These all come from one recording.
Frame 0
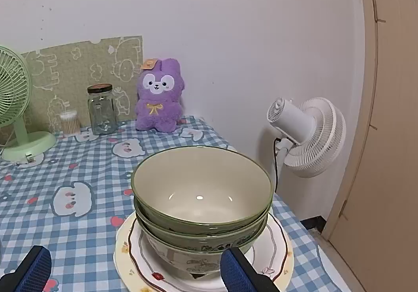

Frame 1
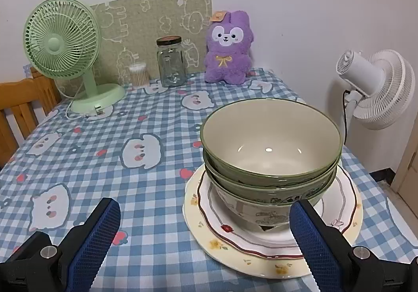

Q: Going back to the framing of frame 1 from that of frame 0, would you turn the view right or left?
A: left
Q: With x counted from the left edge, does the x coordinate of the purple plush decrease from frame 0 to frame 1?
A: no
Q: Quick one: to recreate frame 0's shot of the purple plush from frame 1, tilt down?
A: no
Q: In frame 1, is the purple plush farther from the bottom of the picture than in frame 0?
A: yes
